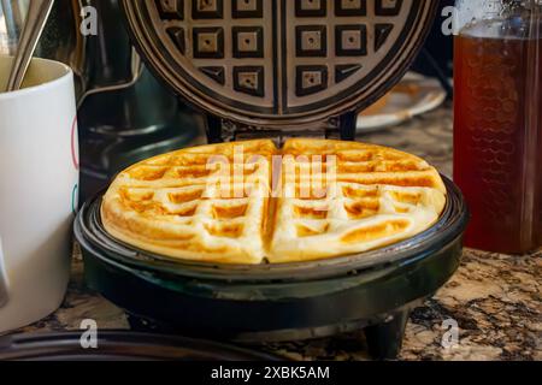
The larger object between the waffle iron hinge and the metal rim of waffle iron located at (274, 271) turns out to be the metal rim of waffle iron.
Looking at the metal rim of waffle iron located at (274, 271) and the waffle iron hinge, what sits nearer the lens is the metal rim of waffle iron.
The picture puts the waffle located at (272, 202) at a depth of 627 millimeters.
The physical length of the waffle located at (272, 202) comes to roughly 177 millimeters.
